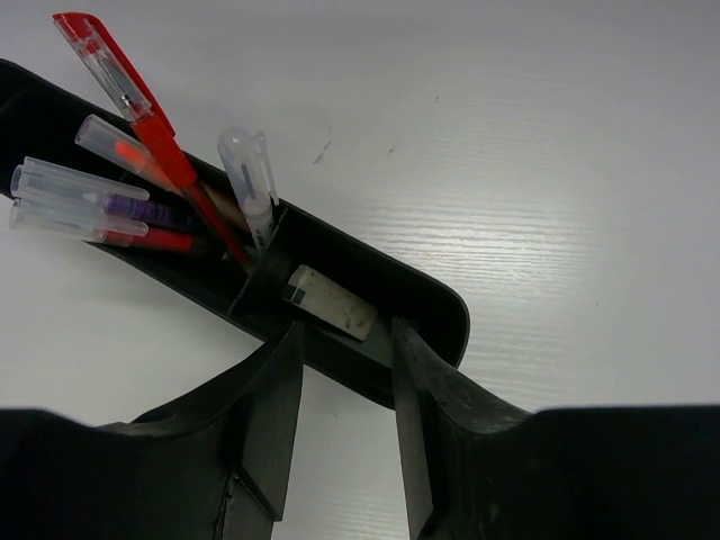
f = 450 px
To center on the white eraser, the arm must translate left.
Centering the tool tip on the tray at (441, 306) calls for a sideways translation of 4cm to the right.
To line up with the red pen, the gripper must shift left.
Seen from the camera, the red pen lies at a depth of 16cm.
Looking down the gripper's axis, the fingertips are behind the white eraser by 6cm.
